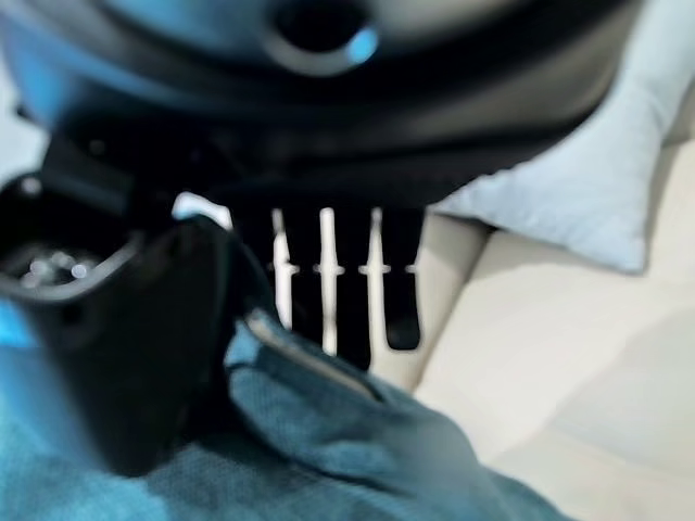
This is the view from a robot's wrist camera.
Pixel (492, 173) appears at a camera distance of 2.6 inches.
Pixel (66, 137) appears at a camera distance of 2.1 inches.
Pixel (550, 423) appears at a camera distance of 12.6 inches.
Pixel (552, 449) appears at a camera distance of 12.0 inches.
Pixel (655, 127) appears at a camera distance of 12.8 inches.
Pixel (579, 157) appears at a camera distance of 13.2 inches.
